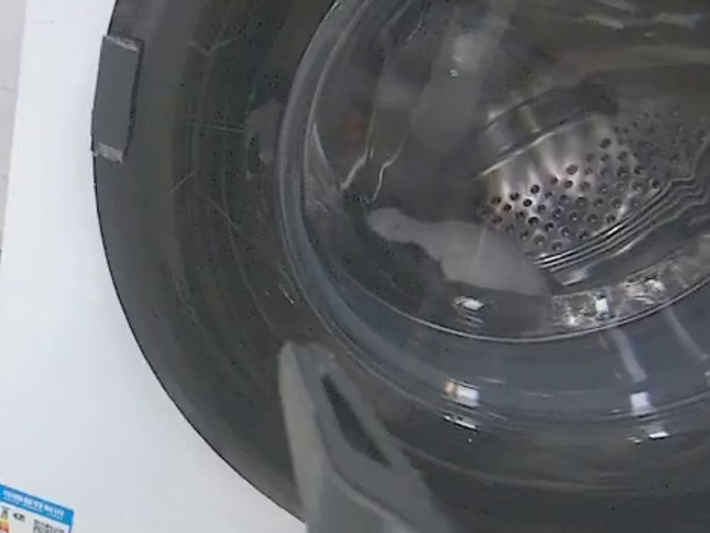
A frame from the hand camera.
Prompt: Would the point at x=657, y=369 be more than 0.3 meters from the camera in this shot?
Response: Yes.

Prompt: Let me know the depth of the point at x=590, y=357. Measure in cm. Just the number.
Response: 49.0

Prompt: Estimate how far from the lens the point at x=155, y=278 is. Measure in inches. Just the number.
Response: 16.4

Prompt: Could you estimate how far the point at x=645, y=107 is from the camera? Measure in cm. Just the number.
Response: 43.9

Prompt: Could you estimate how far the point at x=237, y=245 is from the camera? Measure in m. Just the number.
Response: 0.421

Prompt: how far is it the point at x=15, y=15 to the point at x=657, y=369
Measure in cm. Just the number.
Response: 86.5

